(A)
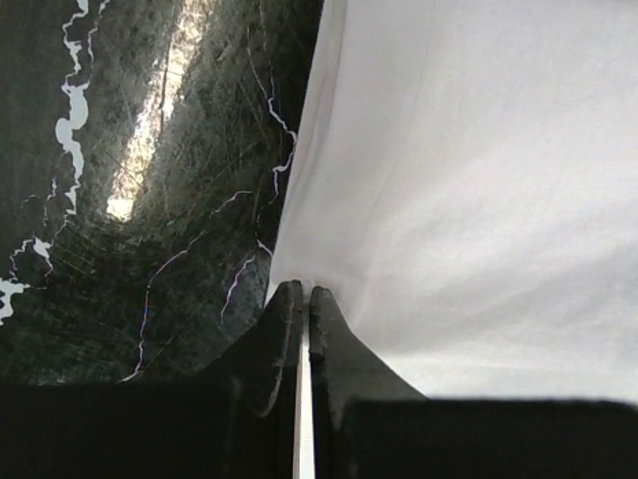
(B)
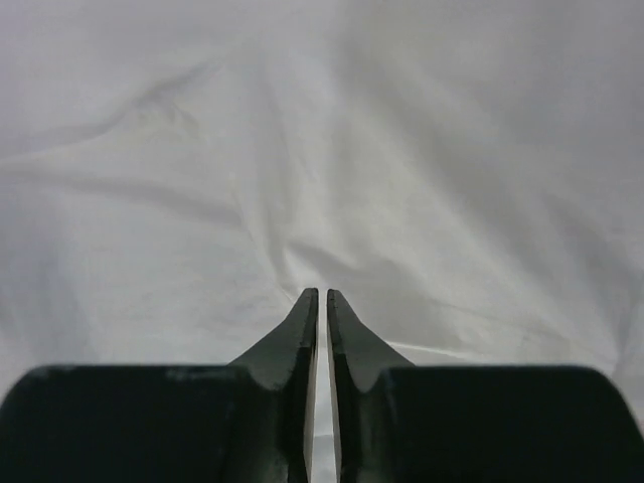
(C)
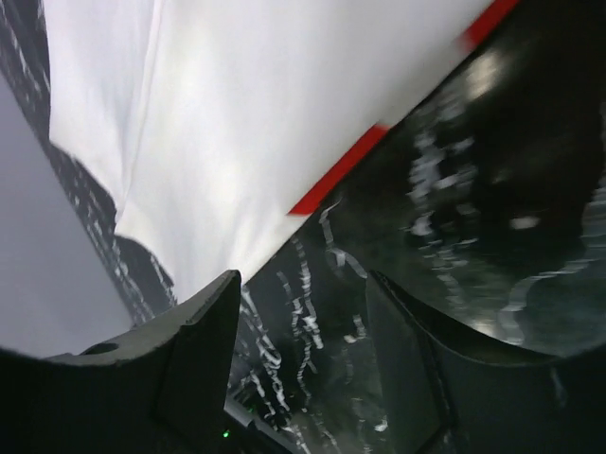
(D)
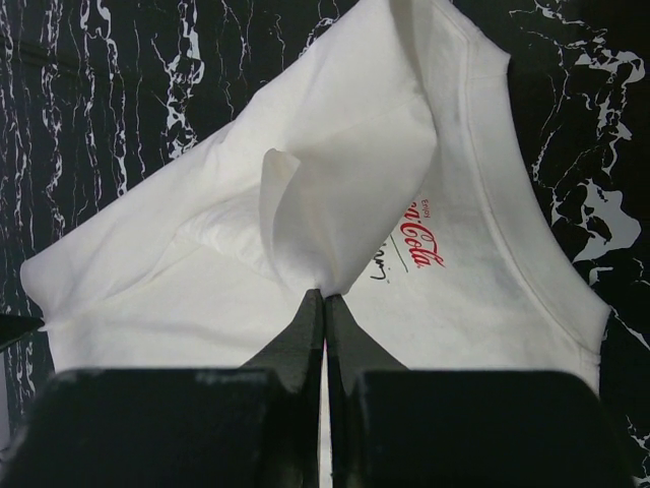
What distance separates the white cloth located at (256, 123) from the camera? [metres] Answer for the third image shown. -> 0.177
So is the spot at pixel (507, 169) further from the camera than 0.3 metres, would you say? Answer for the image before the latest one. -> No
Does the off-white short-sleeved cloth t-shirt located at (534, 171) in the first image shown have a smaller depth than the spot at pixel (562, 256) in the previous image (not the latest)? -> No
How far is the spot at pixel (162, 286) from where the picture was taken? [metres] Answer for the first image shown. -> 0.163
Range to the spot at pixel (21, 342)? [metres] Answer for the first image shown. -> 0.171
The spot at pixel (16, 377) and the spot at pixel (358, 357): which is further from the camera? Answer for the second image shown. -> spot at pixel (16, 377)
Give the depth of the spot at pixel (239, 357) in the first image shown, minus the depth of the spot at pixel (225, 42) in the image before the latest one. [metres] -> -0.071
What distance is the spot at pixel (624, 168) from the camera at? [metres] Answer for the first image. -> 0.146
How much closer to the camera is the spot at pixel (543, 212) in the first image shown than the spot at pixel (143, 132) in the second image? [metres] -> 0.079
